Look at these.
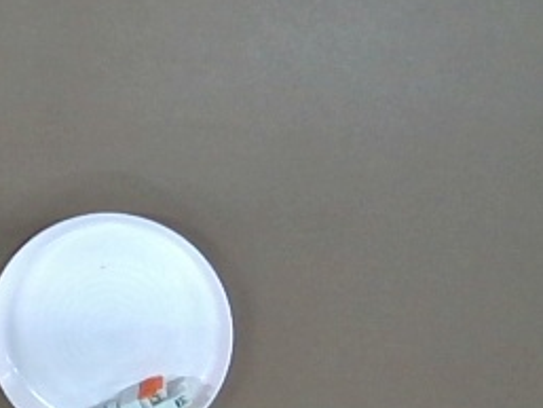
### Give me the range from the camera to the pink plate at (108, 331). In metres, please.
0.611 metres

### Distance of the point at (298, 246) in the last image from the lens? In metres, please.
0.623 metres

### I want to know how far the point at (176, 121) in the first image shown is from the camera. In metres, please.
0.604 metres

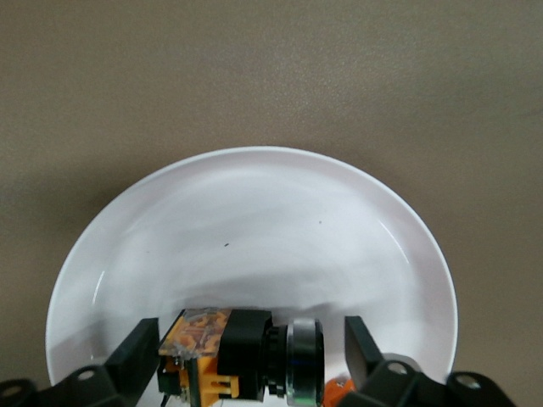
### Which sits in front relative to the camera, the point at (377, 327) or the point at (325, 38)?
the point at (325, 38)

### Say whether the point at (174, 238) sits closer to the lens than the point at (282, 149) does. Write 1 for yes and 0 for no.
0

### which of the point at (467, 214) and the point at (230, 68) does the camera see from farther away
the point at (467, 214)

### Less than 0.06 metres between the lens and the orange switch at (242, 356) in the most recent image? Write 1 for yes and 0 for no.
0

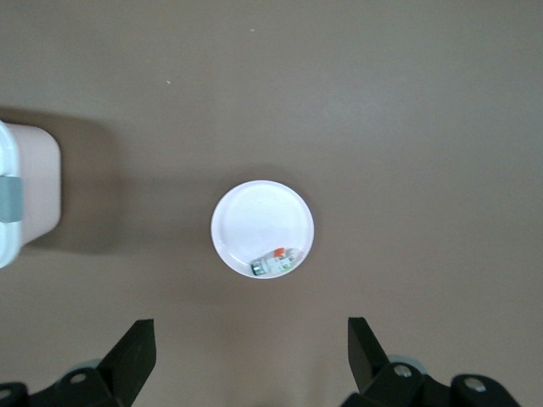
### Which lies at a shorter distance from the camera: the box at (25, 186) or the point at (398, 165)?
the box at (25, 186)

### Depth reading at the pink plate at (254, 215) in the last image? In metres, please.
0.604 metres

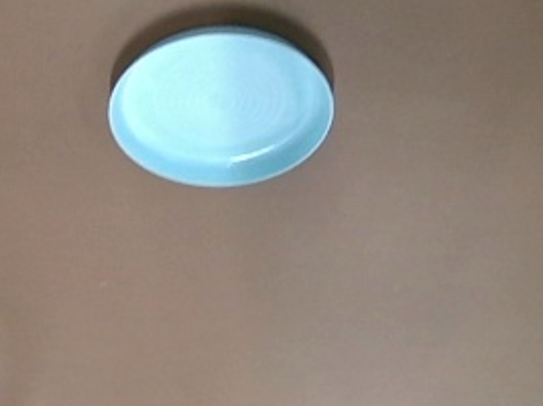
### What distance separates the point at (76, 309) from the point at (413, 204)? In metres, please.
0.433 metres

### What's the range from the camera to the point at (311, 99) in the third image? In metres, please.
0.562 metres

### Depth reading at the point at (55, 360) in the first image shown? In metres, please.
0.607 metres

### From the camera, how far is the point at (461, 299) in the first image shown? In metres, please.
0.641 metres

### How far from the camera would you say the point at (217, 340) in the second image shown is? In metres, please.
0.135 metres

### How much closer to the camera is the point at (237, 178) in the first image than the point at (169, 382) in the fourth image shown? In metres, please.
0.549 metres

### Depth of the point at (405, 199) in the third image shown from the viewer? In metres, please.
0.589 metres

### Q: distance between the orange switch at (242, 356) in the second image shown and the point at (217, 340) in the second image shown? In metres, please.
0.013 metres

